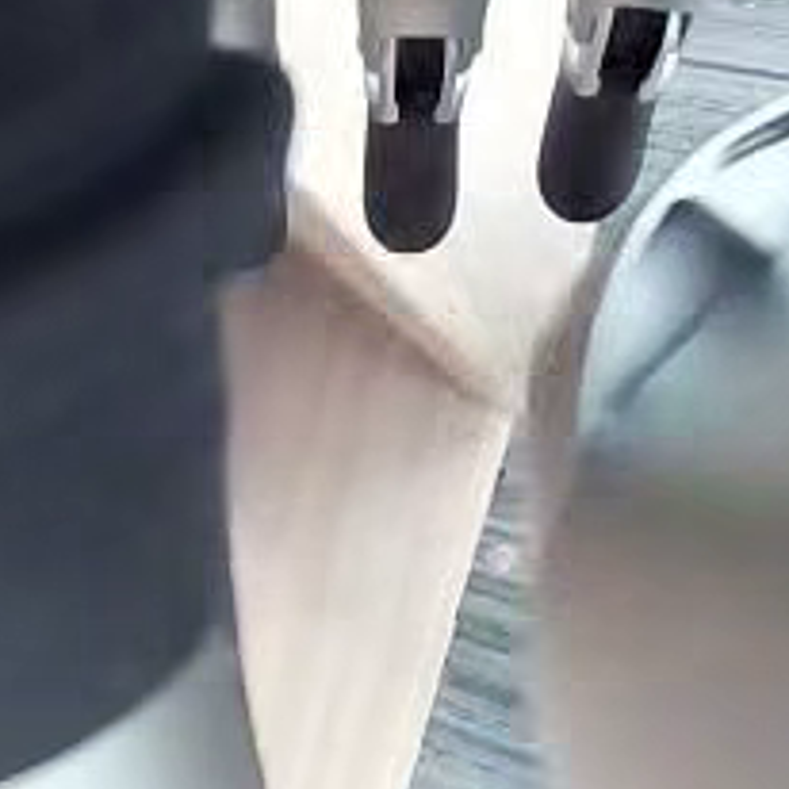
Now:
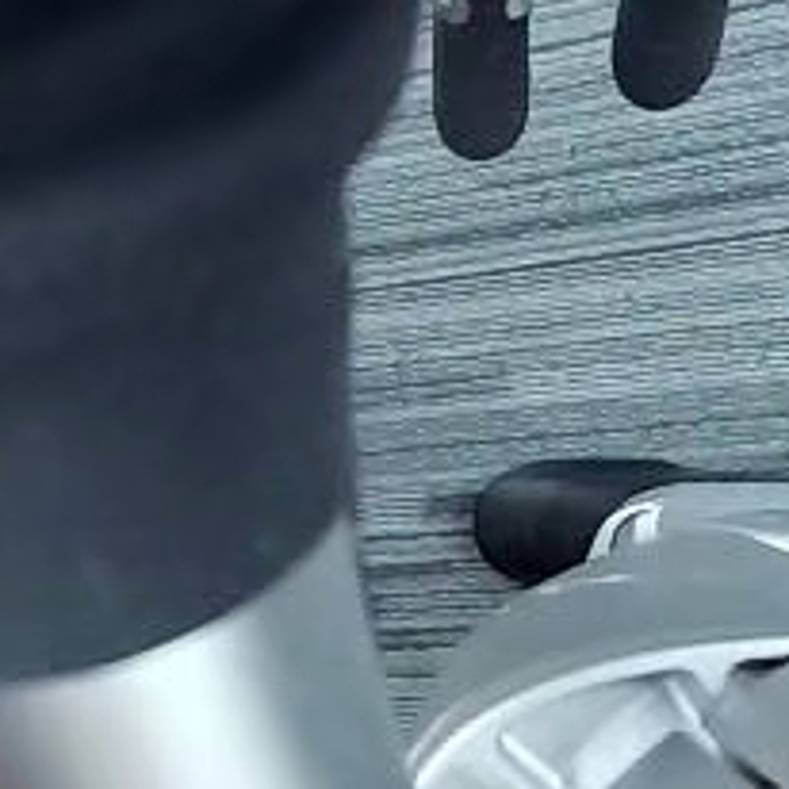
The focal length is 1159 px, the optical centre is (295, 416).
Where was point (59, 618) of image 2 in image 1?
on the gripper
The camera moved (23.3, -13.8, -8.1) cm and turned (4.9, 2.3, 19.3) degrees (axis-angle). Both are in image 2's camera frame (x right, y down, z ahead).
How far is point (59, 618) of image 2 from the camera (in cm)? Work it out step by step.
In image 1: it moves with the camera, so can't triangulate
Depth by eye ≈ 6.1 cm
